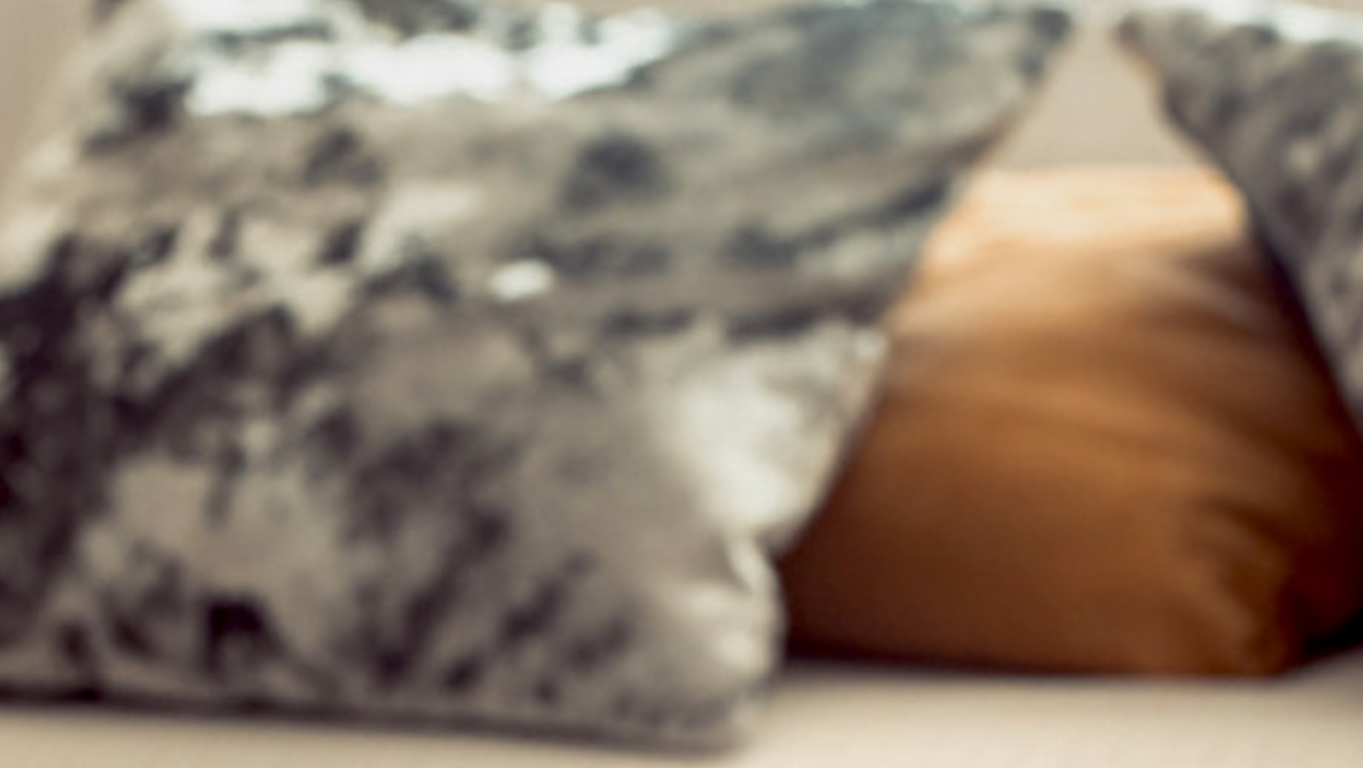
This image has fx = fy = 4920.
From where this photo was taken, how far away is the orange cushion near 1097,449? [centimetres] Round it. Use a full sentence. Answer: The z-distance from the camera to the orange cushion near 1097,449 is 201 cm.
